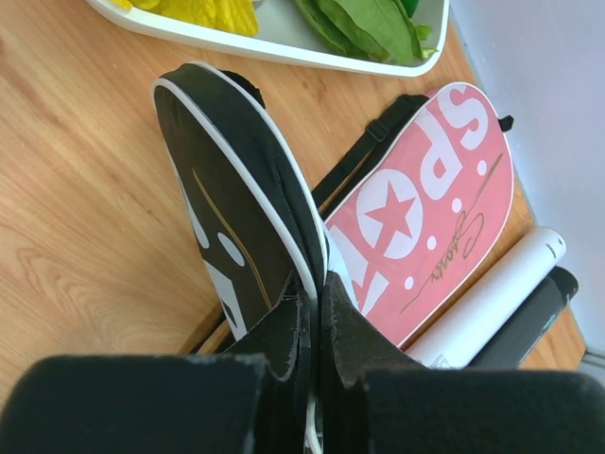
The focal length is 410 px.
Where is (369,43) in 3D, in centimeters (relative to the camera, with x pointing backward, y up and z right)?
(-37.6, 17.0, 6.2)

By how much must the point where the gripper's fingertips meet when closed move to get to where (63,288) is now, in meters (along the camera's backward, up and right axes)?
(-0.162, -0.027, -0.184)

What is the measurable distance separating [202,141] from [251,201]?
2.5 cm

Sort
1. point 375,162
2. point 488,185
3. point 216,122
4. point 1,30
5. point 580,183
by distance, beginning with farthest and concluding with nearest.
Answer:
1. point 580,183
2. point 488,185
3. point 375,162
4. point 1,30
5. point 216,122

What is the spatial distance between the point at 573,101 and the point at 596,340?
587mm

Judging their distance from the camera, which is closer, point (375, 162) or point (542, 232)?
point (375, 162)

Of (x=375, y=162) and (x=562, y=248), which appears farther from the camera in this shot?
(x=562, y=248)

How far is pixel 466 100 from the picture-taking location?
0.524 metres

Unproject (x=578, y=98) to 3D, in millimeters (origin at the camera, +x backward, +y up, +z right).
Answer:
(-523, 170, 366)

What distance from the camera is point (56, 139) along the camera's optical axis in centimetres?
30.2

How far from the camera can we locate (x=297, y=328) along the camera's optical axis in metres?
0.092

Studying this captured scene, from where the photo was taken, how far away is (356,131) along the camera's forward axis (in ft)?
1.508

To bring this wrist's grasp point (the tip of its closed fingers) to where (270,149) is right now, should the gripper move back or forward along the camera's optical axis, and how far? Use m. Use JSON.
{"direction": "back", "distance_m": 0.026}

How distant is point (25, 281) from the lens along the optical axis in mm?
297

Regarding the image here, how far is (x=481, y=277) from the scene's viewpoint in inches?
23.64

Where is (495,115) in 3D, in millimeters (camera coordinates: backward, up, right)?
(-561, 156, 272)

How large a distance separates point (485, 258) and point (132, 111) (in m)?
0.518

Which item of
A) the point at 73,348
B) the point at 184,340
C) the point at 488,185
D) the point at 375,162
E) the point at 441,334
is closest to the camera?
the point at 73,348

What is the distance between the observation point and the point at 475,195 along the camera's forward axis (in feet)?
1.787

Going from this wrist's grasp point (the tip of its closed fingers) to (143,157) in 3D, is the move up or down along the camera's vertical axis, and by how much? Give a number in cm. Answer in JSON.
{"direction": "up", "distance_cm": 7.5}

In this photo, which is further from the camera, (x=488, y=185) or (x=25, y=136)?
(x=488, y=185)

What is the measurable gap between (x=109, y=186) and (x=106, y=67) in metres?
0.091

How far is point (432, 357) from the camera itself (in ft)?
1.581

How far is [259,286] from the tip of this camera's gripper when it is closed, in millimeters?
23

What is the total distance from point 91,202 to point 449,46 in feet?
1.567

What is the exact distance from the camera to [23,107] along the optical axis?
0.953ft

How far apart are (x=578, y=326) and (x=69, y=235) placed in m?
0.944
